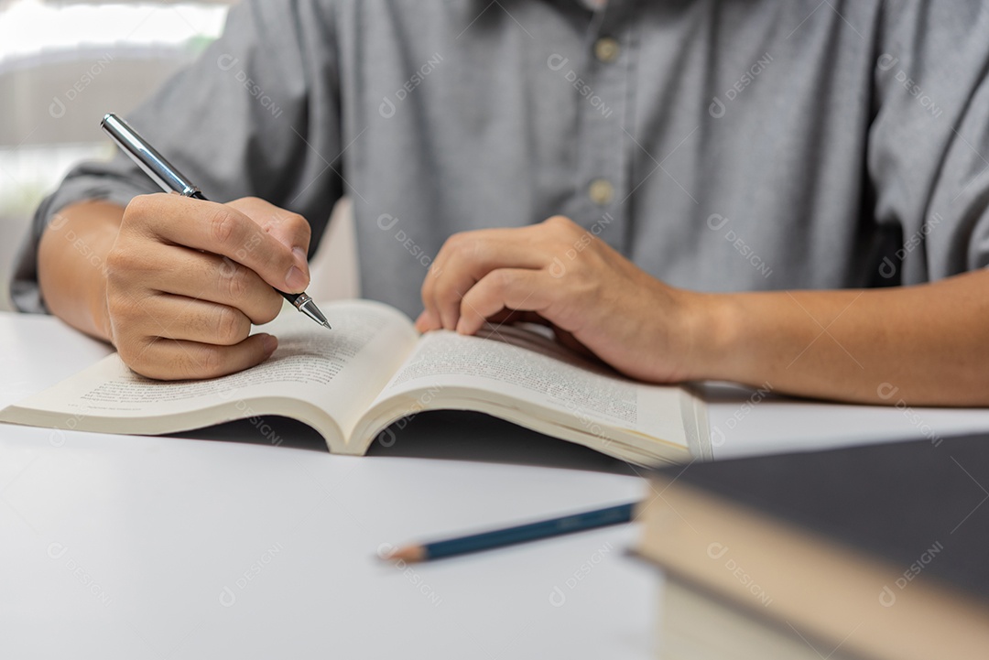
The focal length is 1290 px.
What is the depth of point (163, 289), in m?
0.676
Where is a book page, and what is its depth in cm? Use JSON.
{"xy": [538, 380], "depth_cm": 65.9}
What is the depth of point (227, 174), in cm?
97.7
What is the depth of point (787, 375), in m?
0.730
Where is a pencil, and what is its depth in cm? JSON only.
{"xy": [516, 534], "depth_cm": 53.9}
